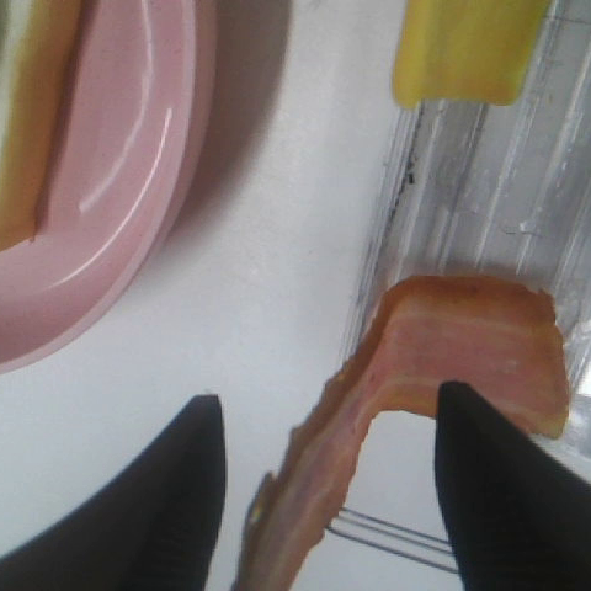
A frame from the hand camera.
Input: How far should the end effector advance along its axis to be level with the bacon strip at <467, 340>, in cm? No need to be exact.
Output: 5 cm.
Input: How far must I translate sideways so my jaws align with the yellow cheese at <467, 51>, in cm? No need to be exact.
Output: Looks like 3 cm right.
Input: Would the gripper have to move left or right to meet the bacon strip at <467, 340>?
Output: Right.
